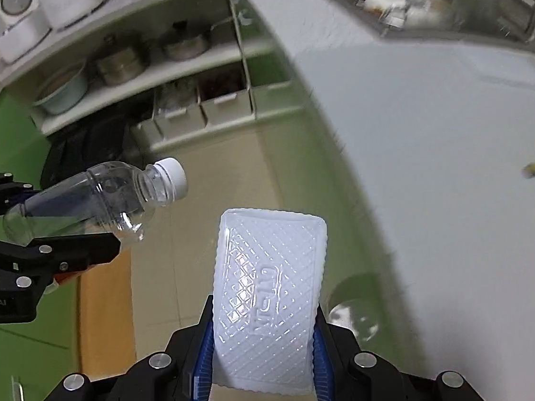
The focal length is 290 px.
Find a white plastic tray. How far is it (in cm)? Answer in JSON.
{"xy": [270, 300], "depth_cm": 9.7}
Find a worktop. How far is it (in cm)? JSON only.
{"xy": [426, 111], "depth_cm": 16.3}
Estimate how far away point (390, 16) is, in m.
0.313
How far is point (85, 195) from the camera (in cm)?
14.9
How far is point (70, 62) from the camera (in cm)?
95.8
